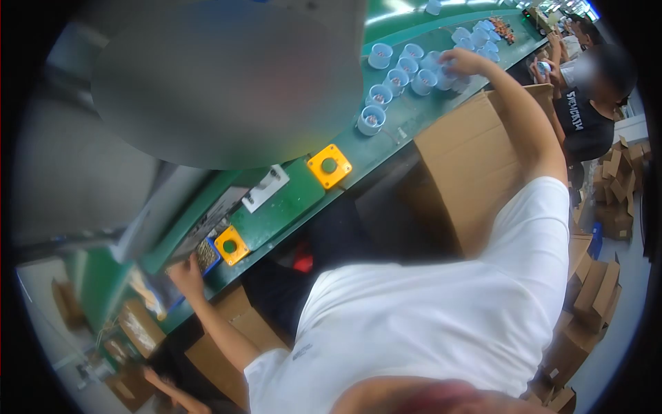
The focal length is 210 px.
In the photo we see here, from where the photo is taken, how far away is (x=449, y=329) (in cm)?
18.2

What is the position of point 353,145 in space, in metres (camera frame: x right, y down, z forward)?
(0.038, -0.138, 0.449)

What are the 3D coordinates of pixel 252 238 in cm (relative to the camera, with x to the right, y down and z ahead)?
(-16.7, 5.7, 39.8)

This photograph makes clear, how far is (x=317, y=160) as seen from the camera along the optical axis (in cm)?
39.5

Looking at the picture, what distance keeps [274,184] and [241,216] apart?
96mm

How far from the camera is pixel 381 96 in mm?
423

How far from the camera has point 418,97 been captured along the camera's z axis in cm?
45.8

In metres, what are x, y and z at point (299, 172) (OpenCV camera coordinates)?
(-0.068, -0.069, 0.393)

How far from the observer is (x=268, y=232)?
1.296 ft

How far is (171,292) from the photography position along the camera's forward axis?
0.442 m

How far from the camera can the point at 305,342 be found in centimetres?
31.1

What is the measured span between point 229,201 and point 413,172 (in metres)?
1.184

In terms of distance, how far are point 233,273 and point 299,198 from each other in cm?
26.7

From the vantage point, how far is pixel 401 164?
1.238 m

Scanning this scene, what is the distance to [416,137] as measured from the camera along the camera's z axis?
44.8 centimetres

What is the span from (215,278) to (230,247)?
0.148m

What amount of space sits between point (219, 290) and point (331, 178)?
1.338ft
